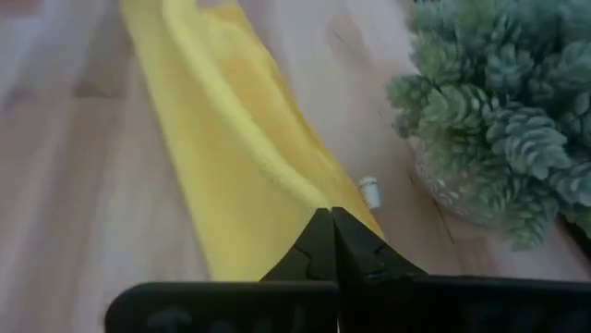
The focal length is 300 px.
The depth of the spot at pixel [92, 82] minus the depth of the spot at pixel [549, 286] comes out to 20.4 centimetres.
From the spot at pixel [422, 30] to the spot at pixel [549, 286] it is 16.3 centimetres.
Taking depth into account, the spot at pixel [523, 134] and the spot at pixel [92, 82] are 28.7 centimetres apart.
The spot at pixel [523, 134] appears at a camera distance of 11.9 centimetres.
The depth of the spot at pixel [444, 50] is 14.4 centimetres.
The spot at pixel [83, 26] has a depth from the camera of 27.5 centimetres.
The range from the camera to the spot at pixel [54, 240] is 16.9 centimetres.
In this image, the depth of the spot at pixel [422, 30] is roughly 16.5 centimetres.
